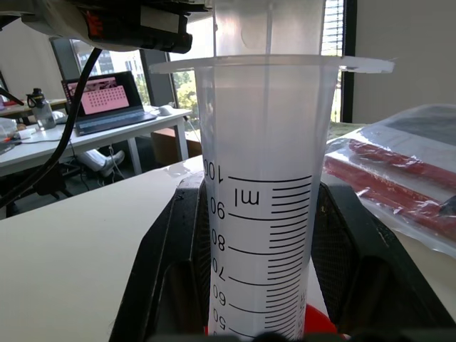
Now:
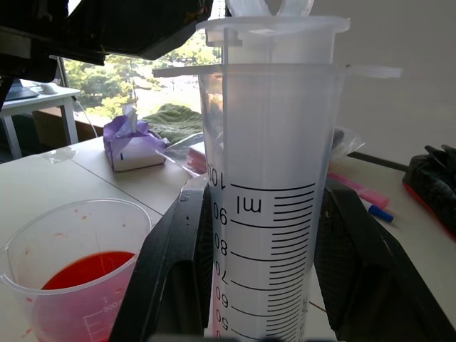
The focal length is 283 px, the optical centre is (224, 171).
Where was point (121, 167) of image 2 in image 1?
hidden
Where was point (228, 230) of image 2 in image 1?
moved
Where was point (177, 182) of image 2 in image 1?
hidden
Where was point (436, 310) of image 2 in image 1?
on the gripper
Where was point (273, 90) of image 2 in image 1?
moved
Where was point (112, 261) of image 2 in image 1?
hidden
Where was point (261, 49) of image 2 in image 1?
moved
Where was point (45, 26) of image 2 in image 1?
out of view
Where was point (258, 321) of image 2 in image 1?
moved
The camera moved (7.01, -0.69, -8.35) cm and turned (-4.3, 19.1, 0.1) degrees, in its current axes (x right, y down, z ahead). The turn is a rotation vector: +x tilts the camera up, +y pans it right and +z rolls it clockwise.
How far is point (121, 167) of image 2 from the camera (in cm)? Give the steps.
In image 1: hidden, so can't triangulate
Depth by eye ≈ 49.8 cm
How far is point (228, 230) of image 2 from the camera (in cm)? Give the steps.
In image 1: it moved, so can't triangulate
Depth by eye ≈ 8.0 cm
